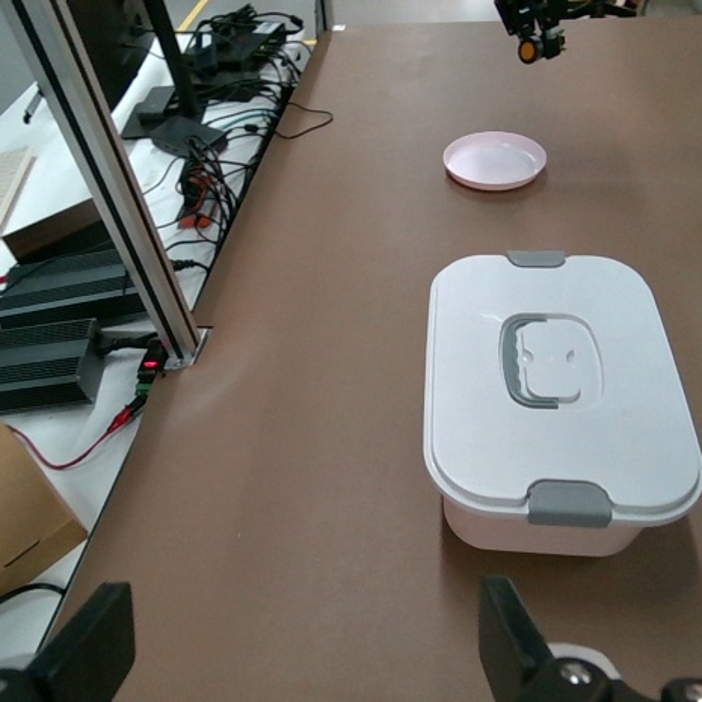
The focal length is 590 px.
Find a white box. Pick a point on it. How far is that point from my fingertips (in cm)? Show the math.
Where the fingertips would meet: at (309, 590), depth: about 16.4 cm
White box: at (563, 449), depth: about 51.2 cm
Forward = object depth - fingertip depth = 51.2 - 16.4 = 34.8 cm
Right of the fingertips: about 20.2 cm
Down from the fingertips: about 0.8 cm
Straight-line distance = sqrt(forward^2 + right^2 + down^2) = sqrt(34.8^2 + 20.2^2 + 0.8^2) = 40.2 cm
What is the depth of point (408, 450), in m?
0.702
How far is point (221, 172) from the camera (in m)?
1.078
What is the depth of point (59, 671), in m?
0.114
